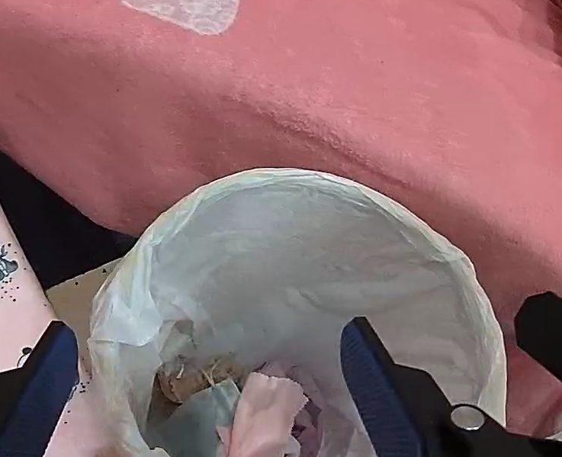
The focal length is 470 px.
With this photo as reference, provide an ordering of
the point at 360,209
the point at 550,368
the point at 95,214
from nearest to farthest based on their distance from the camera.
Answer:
the point at 550,368 → the point at 360,209 → the point at 95,214

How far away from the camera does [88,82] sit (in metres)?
0.369

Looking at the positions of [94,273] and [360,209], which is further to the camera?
[94,273]

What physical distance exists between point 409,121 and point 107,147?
0.269m

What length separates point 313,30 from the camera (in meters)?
0.401

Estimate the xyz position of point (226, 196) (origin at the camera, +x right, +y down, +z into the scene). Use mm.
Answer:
(-35, -20, 298)

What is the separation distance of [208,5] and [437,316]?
0.318 metres

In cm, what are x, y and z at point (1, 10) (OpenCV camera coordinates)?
(-25.4, -20.3, 34.5)

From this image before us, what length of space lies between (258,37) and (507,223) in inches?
9.83

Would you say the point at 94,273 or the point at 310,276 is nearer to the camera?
the point at 310,276

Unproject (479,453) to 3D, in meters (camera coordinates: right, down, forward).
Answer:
(0.037, 0.041, 0.074)

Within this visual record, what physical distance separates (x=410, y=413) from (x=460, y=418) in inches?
0.41

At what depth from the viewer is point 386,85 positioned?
14.82 inches

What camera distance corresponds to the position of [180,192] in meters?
0.412

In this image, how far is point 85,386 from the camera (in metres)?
0.212

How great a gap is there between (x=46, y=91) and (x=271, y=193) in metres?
0.254

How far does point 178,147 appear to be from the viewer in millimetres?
381

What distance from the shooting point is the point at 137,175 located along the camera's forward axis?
412mm

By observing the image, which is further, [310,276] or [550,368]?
[310,276]

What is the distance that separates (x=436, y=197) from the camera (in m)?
0.334

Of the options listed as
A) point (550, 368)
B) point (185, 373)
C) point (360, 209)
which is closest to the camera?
point (550, 368)

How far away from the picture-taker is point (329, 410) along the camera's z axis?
1.398 ft

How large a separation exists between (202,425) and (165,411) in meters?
0.038
